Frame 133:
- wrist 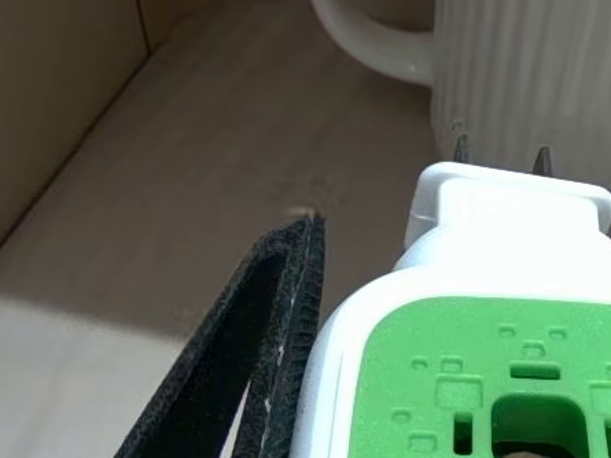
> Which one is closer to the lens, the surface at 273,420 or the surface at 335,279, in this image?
The surface at 273,420.
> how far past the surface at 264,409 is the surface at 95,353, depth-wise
0.132 meters.
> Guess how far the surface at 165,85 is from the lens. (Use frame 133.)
0.297 meters.
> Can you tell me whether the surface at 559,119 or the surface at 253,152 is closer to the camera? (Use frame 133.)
The surface at 559,119.
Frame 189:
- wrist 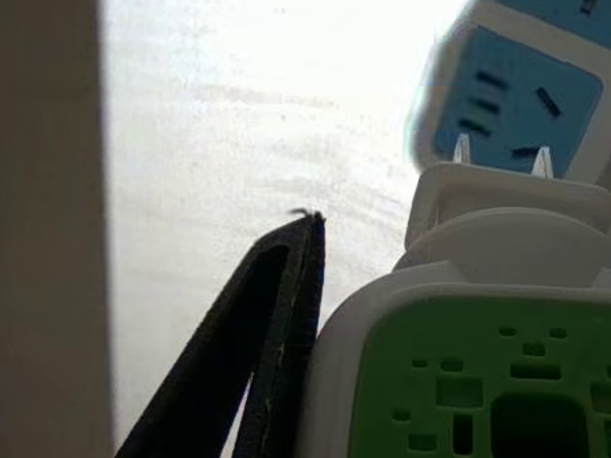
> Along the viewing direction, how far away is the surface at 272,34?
0.267 meters.
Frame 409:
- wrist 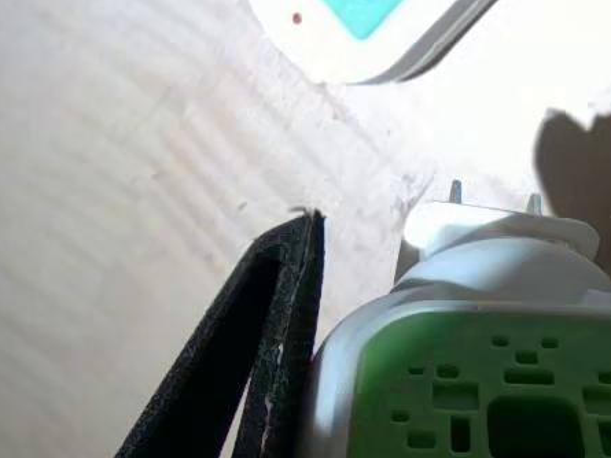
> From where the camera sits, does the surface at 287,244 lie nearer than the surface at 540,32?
Yes.
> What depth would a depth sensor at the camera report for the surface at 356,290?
0.275 meters.
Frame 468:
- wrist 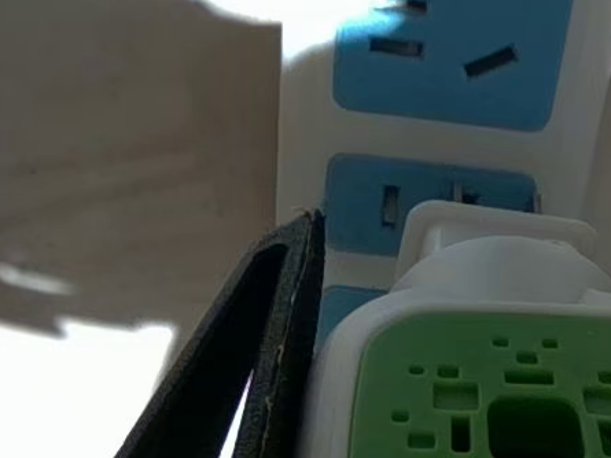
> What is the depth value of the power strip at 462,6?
0.133 meters.
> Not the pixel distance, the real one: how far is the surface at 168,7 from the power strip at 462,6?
0.059 meters.
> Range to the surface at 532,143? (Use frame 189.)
0.214 meters.
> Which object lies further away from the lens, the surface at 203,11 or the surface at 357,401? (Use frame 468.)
The surface at 203,11.
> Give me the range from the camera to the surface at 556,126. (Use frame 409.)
0.233 meters.
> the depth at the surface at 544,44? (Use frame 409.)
0.228 meters.
